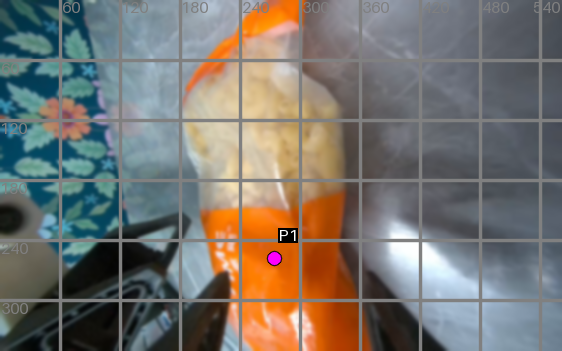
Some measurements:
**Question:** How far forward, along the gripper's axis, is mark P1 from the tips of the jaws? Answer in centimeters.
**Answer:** 2.3 cm

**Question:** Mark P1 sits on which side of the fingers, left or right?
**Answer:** left

